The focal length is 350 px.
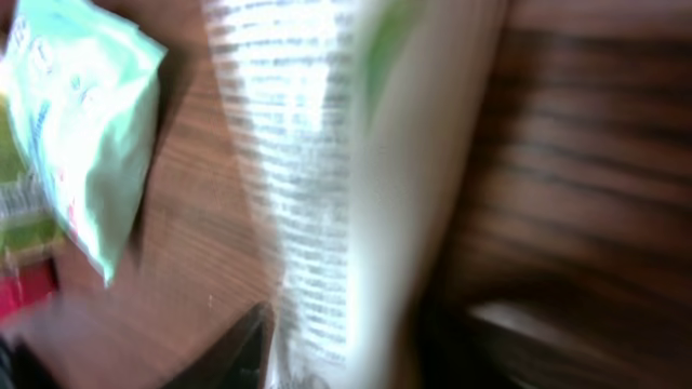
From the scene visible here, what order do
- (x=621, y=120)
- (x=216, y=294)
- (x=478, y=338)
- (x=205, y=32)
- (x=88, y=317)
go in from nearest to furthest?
1. (x=621, y=120)
2. (x=478, y=338)
3. (x=205, y=32)
4. (x=216, y=294)
5. (x=88, y=317)

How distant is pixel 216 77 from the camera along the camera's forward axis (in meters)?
0.120

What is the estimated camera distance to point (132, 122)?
0.418 feet

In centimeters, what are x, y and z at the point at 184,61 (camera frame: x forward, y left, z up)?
(12.7, 5.8, 4.8)

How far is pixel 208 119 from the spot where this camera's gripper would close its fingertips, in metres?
0.086

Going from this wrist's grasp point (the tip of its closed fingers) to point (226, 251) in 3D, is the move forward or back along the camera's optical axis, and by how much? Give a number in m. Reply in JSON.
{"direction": "forward", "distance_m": 0.048}

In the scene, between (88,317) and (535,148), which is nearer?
(535,148)

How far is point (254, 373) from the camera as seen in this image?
81mm

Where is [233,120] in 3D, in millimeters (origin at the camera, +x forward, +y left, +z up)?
(121, 38, 25)

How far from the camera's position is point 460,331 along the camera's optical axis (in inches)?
2.96

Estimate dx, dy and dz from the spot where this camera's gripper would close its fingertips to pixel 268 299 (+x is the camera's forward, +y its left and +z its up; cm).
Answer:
(4.1, 2.9, -0.7)

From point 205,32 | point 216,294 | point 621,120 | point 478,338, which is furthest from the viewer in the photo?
point 216,294

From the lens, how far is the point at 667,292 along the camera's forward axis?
67 millimetres

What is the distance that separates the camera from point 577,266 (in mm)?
74

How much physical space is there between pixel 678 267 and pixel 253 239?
11.7 cm

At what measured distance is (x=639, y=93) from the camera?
6.2 cm

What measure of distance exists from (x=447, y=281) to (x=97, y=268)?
238 mm

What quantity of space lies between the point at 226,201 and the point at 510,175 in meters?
0.100

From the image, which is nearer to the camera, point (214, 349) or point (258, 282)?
point (214, 349)

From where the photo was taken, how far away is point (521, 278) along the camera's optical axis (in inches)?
3.19

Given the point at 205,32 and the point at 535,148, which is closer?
the point at 535,148

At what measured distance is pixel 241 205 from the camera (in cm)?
13.0

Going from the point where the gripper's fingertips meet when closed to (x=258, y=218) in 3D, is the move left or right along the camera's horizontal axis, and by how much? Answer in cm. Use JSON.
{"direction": "left", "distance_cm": 3.0}

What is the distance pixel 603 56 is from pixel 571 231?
3.5 centimetres

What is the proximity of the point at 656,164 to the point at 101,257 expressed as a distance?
0.212m

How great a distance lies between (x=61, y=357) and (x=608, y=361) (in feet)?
1.506

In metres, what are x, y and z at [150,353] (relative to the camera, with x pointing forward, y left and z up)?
(0.218, 0.121, -0.101)
